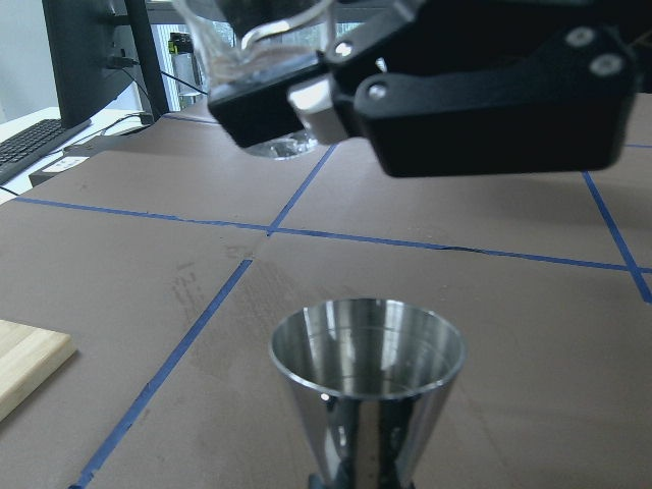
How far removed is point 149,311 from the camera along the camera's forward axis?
0.451 meters

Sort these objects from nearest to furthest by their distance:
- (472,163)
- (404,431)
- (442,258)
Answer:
(472,163), (404,431), (442,258)

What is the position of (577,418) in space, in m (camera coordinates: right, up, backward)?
(0.176, -0.120, -0.333)

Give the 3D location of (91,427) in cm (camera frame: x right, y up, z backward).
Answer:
(-16.8, -12.9, -33.7)

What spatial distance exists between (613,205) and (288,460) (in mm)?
535

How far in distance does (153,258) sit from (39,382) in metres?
0.190

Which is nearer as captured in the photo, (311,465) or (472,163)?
(472,163)

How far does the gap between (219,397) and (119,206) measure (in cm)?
39.7

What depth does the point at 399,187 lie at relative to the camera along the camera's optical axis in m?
0.676

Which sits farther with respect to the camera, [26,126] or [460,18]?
[26,126]

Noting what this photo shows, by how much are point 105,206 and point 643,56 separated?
0.666 metres

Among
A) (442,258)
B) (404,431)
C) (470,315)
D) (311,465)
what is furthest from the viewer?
(442,258)

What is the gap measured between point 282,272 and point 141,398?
19.2 cm

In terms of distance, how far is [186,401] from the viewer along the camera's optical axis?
13.97 inches

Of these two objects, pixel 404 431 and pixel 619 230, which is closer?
pixel 404 431

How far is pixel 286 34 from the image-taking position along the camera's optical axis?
0.447ft

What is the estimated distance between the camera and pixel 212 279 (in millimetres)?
494

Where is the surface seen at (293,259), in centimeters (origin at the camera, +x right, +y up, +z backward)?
(-3.6, -1.3, -52.2)

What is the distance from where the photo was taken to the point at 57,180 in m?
0.732

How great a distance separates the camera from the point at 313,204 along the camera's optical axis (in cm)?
63.9

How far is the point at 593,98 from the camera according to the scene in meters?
0.092

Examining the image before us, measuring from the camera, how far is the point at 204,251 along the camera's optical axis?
0.542m
